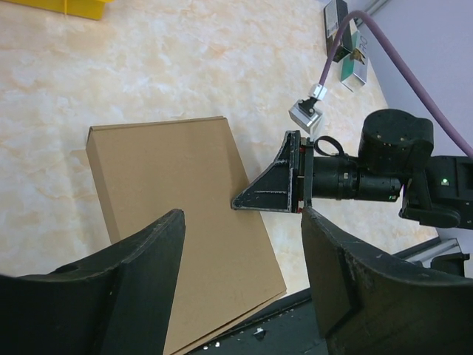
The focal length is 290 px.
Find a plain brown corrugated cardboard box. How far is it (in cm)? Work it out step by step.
Pixel: (153, 169)
Edges: (148, 123), (222, 330)
Size in the image = sqrt((222 - 148)^2 + (330 - 123)^2) = 220 px
Real size ≈ 25.7 cm
Depth = focal length * real size / size in the image = 290 * 25.7 / 220 = 33.9 cm
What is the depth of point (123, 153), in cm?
32.9
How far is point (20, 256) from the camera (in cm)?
30.0
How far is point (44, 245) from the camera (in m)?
0.313
